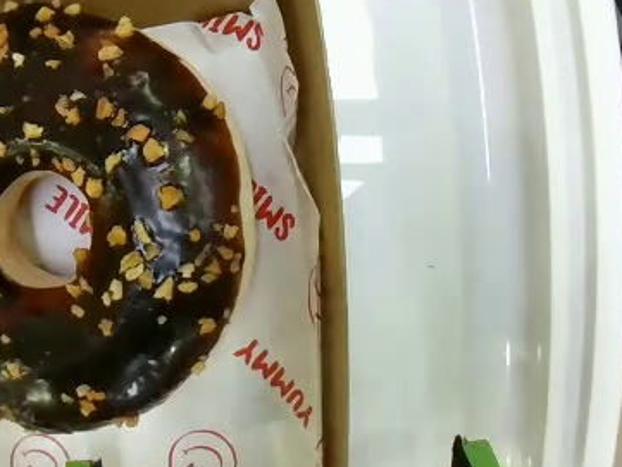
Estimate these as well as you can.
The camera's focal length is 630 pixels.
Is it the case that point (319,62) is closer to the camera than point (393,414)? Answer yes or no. Yes
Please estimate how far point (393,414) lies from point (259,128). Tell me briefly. Approximately 3 in.
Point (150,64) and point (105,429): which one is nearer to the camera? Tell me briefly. Looks like point (150,64).
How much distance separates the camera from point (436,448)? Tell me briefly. It's about 6 in away.
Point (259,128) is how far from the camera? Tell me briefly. I'd estimate 5 in.
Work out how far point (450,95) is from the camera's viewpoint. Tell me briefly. 6 in.
